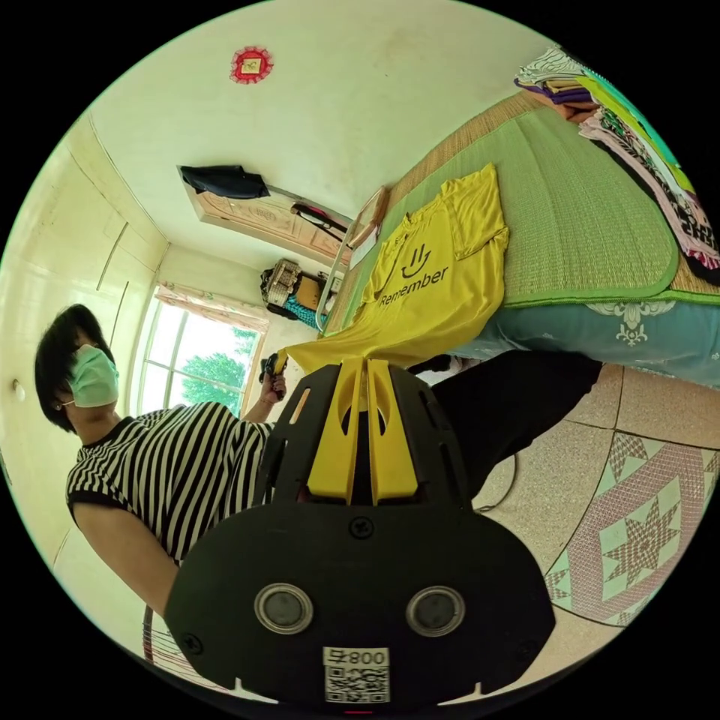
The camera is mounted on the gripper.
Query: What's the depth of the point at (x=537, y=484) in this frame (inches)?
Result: Looks like 27.8 in.
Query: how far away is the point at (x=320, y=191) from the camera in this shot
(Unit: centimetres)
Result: 133.3 cm.
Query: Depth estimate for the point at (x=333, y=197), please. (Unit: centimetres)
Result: Around 138.3 cm.
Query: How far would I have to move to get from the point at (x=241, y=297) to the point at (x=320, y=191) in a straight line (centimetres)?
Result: ~304.5 cm
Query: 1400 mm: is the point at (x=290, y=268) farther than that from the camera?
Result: yes
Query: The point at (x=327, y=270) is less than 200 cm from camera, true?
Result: no
